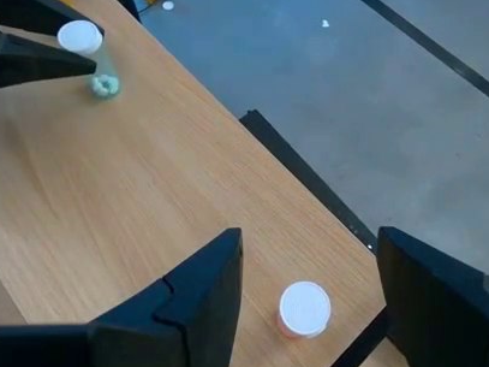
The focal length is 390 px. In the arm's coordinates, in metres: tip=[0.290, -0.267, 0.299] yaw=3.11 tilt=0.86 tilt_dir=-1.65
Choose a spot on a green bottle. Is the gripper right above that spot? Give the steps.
Green bottle: pixel (103, 82)
Spot straight below the gripper: (288, 306)
Gap right in the image: about -0.138 m
Gap up in the image: about 0.170 m
Image right, in the arm's axes = (cos(yaw), sin(yaw)) = (cos(3.11), sin(3.11)) = (-1.000, 0.032)
Image up, in the arm's axes = (-sin(yaw), cos(yaw)) = (-0.032, -1.000)
Move = gap right * image right + gap up * image up = -0.138 * (-1.000, 0.032) + 0.170 * (-0.032, -1.000) = (0.133, -0.174) m
Target = tip + move = (0.290, -0.267) + (0.133, -0.174) = (0.423, -0.441) m
Distance to move = sqrt(0.133^2 + (-0.174)^2) = 0.219 m
Lined up (within 0.02 m)? 0.219 >= 0.02, so no
